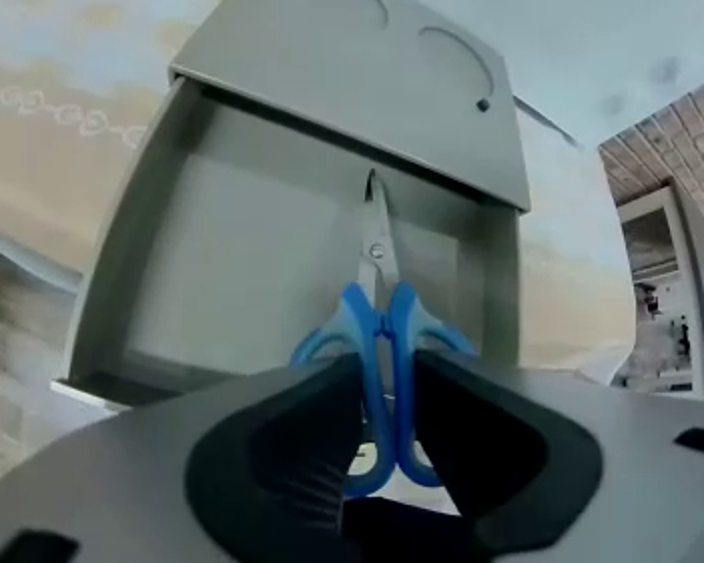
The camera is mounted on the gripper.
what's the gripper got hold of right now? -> it's holding a pair of scissors with blue handles.
What's the additional depth of pixel (x=299, y=123) compared with the spot seen at (x=356, y=85), in centimeters? Leave out the unit. -> 2.7
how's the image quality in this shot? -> it's a bit soft and blurry, with a wide-angle look that bends the edges.
Say which is more distant from the camera: pixel (x=514, y=121) or the open grey box seen at (x=133, y=257). -> pixel (x=514, y=121)
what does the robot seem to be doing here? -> it looks like it's putting something into an open grey drawer or taking it out.
